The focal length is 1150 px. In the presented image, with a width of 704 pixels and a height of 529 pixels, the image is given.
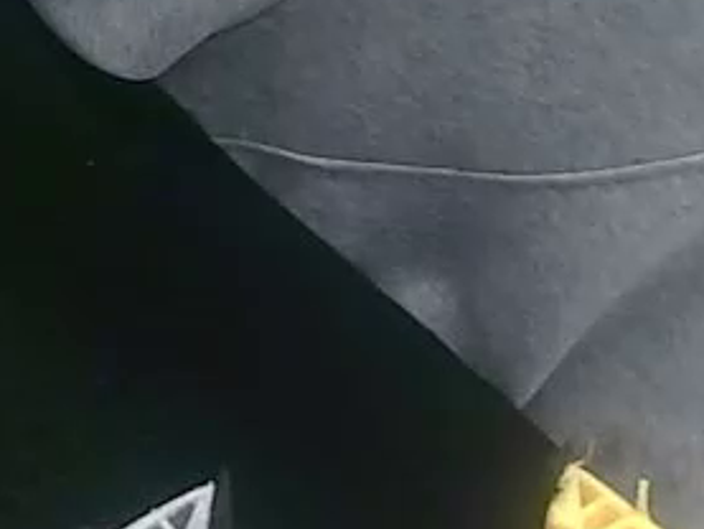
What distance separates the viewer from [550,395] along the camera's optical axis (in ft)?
1.76

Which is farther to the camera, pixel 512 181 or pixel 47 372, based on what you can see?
pixel 512 181

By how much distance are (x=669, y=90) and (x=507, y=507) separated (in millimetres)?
178

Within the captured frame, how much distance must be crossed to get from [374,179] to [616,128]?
10.0 cm

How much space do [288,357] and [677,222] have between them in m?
0.16

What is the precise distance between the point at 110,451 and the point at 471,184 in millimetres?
187

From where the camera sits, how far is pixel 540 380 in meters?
0.52

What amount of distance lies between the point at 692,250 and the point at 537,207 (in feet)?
0.22

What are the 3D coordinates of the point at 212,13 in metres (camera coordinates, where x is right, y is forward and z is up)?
(-0.049, 0.413, 0.088)

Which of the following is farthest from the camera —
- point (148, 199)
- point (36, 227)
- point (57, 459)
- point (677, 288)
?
point (677, 288)

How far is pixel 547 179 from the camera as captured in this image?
44.3 centimetres

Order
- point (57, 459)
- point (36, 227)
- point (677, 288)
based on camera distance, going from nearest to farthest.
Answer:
point (57, 459), point (36, 227), point (677, 288)

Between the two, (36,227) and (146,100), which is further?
(146,100)

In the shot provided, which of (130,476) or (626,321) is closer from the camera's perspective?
(130,476)

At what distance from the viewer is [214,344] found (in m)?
0.40

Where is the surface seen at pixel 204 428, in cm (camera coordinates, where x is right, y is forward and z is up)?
(-4.8, 37.2, -5.3)

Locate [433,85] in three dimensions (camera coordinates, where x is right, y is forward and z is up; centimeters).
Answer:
(3.0, 42.4, 6.5)

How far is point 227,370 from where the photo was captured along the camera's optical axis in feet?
1.31

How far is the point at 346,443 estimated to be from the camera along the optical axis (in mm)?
420

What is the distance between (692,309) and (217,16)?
0.760 ft

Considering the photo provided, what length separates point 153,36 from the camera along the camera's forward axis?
1.382ft

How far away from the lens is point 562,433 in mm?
547

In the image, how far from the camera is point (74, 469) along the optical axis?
0.33m
